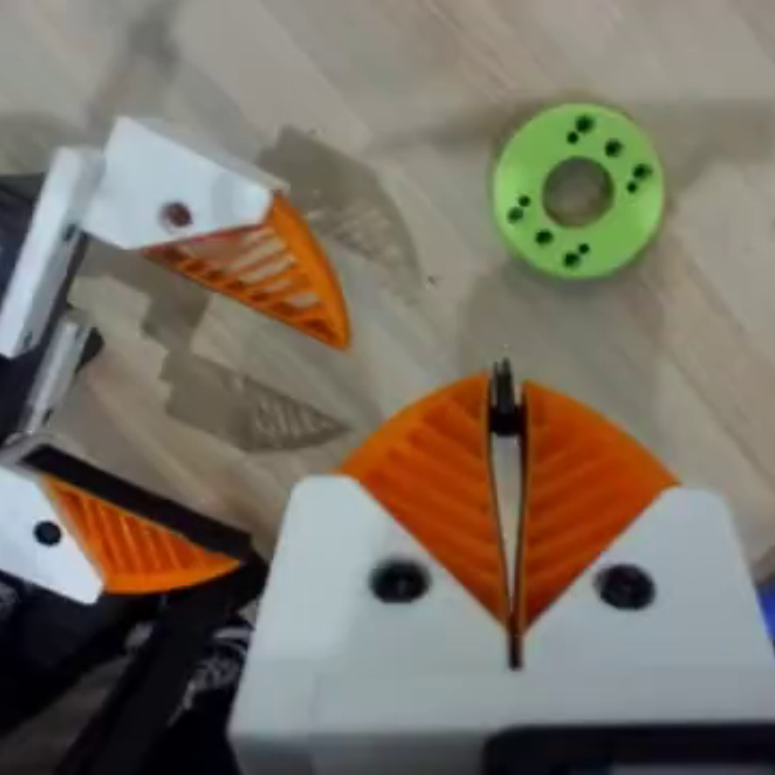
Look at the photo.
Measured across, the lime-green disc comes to 88 millimeters.
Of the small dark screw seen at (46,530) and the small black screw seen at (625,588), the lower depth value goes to the small black screw.
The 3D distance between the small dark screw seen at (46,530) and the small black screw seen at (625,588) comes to 252 millimeters.
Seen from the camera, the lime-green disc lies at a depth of 401 millimeters.
